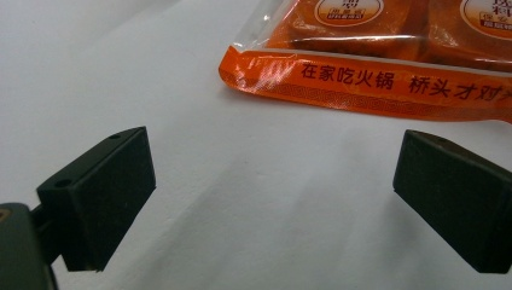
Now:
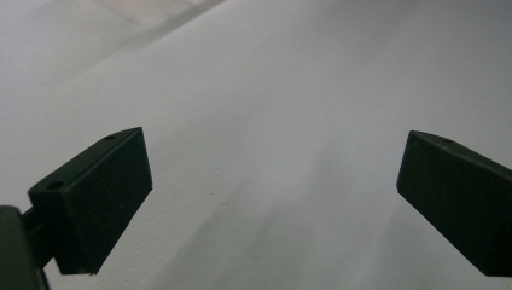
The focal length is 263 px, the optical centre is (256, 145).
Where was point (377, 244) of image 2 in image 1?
hidden
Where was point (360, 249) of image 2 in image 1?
[413, 229]
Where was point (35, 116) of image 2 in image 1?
[62, 82]
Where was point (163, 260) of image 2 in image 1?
[195, 232]
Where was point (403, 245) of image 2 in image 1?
hidden
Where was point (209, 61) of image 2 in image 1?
[239, 21]
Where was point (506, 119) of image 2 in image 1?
out of view
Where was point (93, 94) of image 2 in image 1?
[118, 59]
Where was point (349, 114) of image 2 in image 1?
hidden
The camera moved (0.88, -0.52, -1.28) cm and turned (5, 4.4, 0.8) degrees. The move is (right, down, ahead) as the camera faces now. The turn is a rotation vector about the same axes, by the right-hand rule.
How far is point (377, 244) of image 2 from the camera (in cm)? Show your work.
Match in image 1: hidden, so can't triangulate
Depth by eye ≈ 12.6 cm
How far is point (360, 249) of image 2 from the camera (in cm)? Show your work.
Match in image 1: (413, 229)
Lens distortion: small
With the camera's turn undone = (413, 229) rotated by (-5, -4.4, -0.8) degrees = (392, 249)
Parallax in x = 392 - 360 = 32 px
Pixels from centre = 392 - 256 = 136 px
Depth = (focal length * move right - pixels from centre * move ahead) / parallax = (263 * 0.88 - 136 * (-1.28)) / 32 = (231.44 - (-174.08)) / 32 = 405.52 / 32 = 12.7 cm
